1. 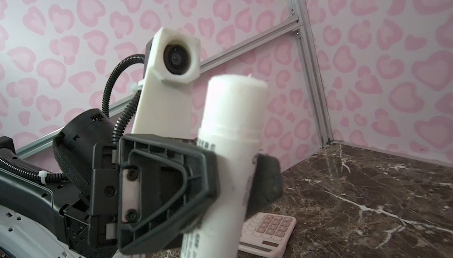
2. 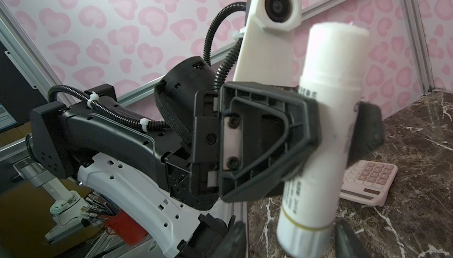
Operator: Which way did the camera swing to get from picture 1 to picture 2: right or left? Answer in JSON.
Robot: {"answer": "left"}
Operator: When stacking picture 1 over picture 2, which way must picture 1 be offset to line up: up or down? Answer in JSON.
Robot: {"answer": "up"}
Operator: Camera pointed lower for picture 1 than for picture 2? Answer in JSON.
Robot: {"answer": "no"}
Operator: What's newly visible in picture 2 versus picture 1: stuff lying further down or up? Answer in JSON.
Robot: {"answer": "down"}
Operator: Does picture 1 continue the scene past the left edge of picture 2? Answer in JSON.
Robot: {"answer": "no"}
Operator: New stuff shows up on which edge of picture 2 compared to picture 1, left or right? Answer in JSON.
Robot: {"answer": "left"}
